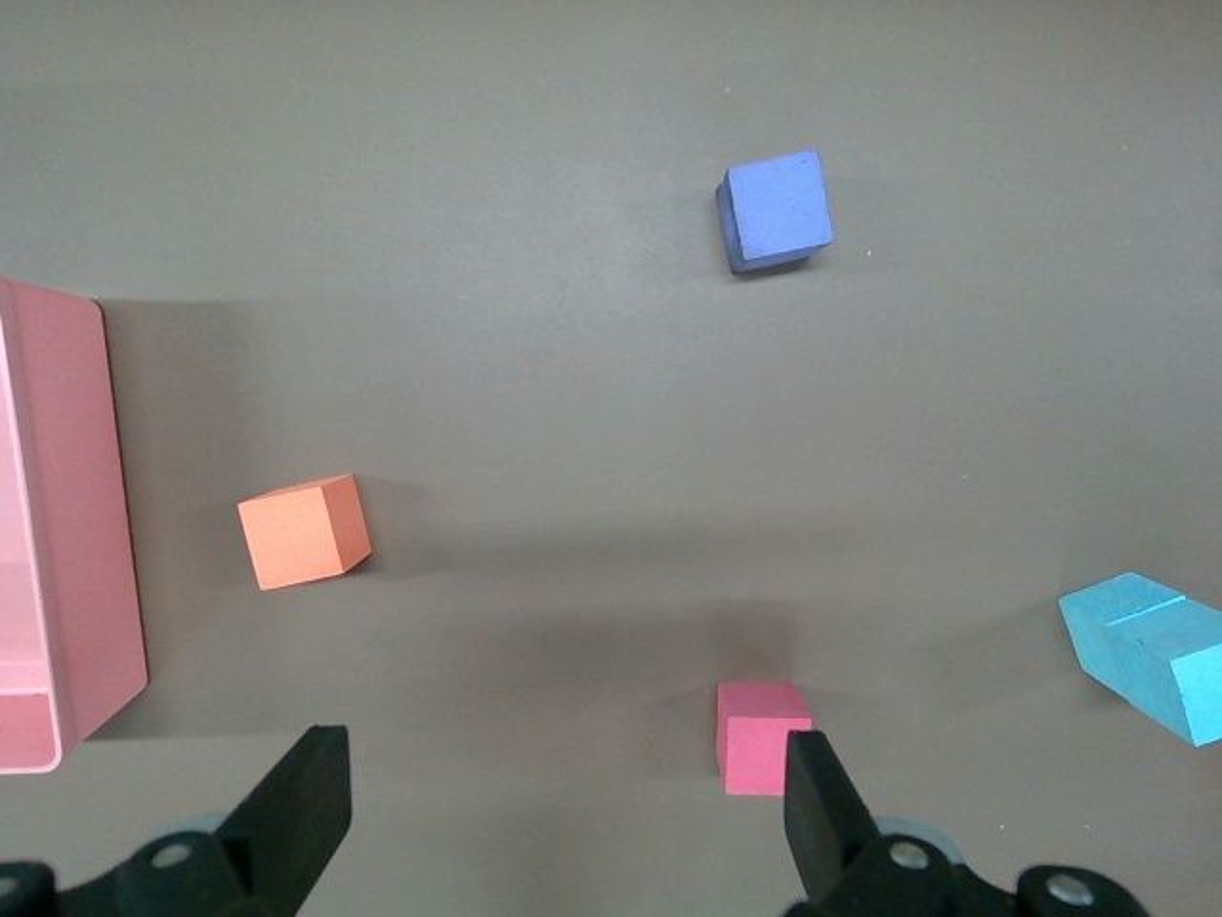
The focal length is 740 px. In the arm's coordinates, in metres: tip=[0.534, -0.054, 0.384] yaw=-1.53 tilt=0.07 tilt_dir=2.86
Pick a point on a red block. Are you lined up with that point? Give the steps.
Red block: pixel (757, 711)
Spot straight below the gripper: (614, 469)
Error right in the picture ≈ 0.098 m
Error up in the picture ≈ -0.168 m
Picture right, in the arm's axes = (cos(yaw), sin(yaw)) = (cos(-1.53), sin(-1.53)) = (0.041, -0.999)
Picture up, in the arm's axes = (-sin(yaw), cos(yaw)) = (0.999, 0.041)
Move = error right * picture right + error up * picture up = 0.098 * (0.041, -0.999) + (-0.168) * (0.999, 0.041) = (-0.164, -0.105) m
Target = tip + move = (0.534, -0.054) + (-0.164, -0.105) = (0.370, -0.159) m
Distance to move = sqrt((-0.164)^2 + (-0.105)^2) = 0.195 m
Lined up (within 0.02 m)? 0.195 >= 0.02, so no
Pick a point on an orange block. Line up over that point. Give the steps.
Orange block: pixel (302, 530)
Spot straight below the gripper: (614, 469)
Error right in the picture ≈ -0.209 m
Error up in the picture ≈ -0.026 m
Picture right, in the arm's axes = (cos(yaw), sin(yaw)) = (cos(-1.53), sin(-1.53)) = (0.041, -0.999)
Picture up, in the arm's axes = (-sin(yaw), cos(yaw)) = (0.999, 0.041)
Move = error right * picture right + error up * picture up = -0.209 * (0.041, -0.999) + (-0.026) * (0.999, 0.041) = (-0.035, 0.208) m
Target = tip + move = (0.534, -0.054) + (-0.035, 0.208) = (0.499, 0.154) m
Distance to move = sqrt((-0.035)^2 + 0.208^2) = 0.211 m
Lined up to begin with (within 0.02 m)? 0.211 >= 0.02, so no
